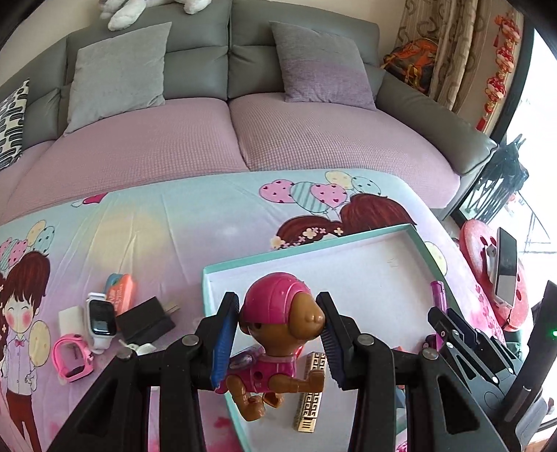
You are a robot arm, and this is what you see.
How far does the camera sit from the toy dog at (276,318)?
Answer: 93 mm
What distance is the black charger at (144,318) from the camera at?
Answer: 168 mm
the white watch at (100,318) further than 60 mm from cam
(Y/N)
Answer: Y
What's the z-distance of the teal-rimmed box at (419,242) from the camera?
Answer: 282 mm
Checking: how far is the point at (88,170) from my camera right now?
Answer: 358 mm
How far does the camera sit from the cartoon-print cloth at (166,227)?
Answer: 280 mm
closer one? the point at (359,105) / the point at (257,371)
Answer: The point at (257,371)
